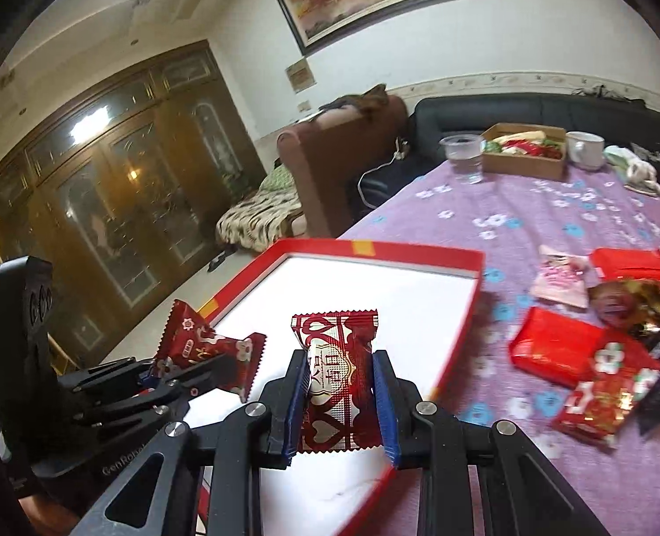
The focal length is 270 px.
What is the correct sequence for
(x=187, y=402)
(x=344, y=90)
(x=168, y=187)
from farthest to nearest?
1. (x=168, y=187)
2. (x=344, y=90)
3. (x=187, y=402)

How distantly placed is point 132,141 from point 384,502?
3221mm

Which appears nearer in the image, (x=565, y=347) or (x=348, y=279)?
(x=565, y=347)

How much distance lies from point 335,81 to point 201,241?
2.17 meters

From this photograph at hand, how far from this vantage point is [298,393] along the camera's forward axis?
8.5 cm

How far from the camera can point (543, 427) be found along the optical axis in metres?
0.10

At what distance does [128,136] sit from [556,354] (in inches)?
129.04

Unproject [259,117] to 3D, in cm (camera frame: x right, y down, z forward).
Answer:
(-83.2, -178.9, 277.7)

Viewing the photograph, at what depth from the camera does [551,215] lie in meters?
0.25

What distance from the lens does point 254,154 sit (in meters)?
3.09

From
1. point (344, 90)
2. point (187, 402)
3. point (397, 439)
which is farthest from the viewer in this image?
point (344, 90)

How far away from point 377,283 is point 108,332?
3.15m

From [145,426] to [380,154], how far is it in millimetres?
1633

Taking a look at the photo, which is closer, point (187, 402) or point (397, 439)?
point (397, 439)

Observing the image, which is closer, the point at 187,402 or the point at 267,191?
the point at 187,402

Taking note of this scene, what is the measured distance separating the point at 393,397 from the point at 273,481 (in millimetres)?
116

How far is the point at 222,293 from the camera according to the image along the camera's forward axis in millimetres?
307

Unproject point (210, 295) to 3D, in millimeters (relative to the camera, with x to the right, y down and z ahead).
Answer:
(-1036, 226, 2181)

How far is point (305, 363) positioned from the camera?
0.340ft

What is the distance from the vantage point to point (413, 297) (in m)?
0.22

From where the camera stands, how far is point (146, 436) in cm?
7.6

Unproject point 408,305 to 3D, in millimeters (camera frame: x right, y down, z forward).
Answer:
(65, 31, 215)

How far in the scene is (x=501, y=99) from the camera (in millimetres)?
1045
